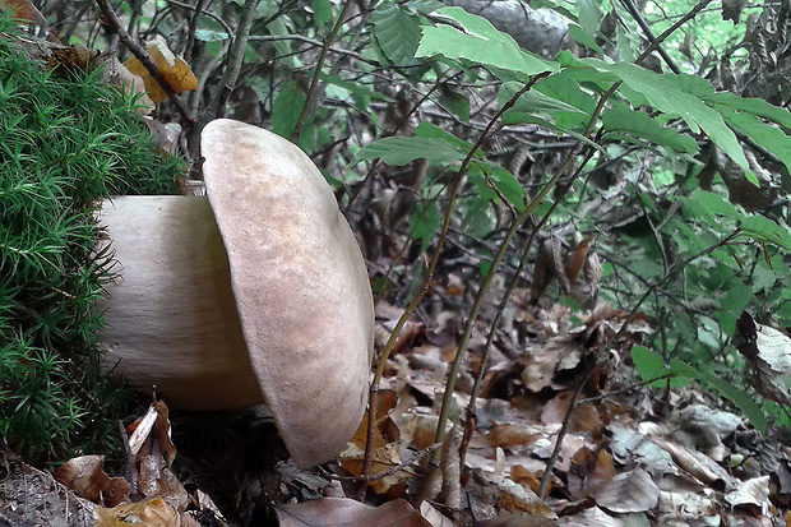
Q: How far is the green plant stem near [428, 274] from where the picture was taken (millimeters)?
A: about 410 millimeters
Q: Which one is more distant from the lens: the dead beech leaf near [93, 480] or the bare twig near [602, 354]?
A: the bare twig
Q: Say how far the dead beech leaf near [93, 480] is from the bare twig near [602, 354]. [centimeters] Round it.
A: about 29 centimeters
